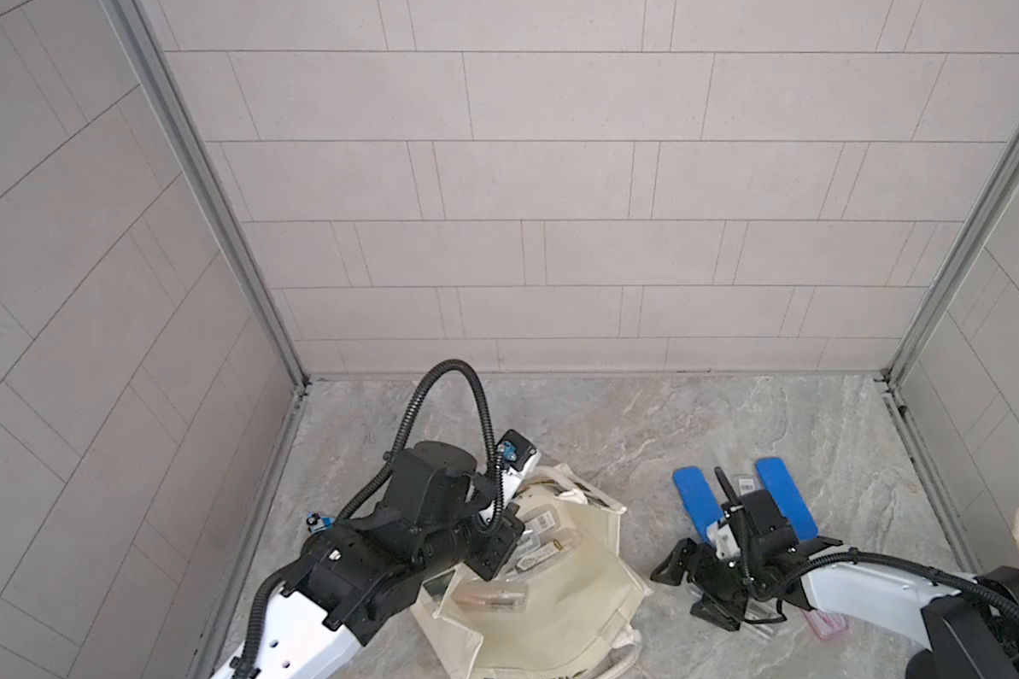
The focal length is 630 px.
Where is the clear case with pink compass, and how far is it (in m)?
(472, 597), 0.882 m
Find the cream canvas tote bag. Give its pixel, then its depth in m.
(555, 629), 0.832 m
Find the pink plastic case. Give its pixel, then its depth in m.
(822, 623), 0.881 m
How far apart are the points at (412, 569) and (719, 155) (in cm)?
74.6
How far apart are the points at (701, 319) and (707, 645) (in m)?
0.575
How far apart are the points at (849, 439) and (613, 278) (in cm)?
50.5
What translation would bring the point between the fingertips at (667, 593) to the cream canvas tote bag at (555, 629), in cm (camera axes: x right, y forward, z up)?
-15.8, -6.9, -2.9
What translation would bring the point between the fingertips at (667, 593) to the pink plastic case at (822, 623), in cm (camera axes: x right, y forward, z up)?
21.5, -2.0, -3.8
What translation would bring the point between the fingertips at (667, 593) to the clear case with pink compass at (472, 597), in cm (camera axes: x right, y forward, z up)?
-27.6, -1.9, -0.1
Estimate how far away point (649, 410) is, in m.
1.165
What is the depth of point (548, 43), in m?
0.811
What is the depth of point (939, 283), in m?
1.074
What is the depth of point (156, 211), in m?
0.829
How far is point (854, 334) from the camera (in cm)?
117.9
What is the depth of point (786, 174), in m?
0.950
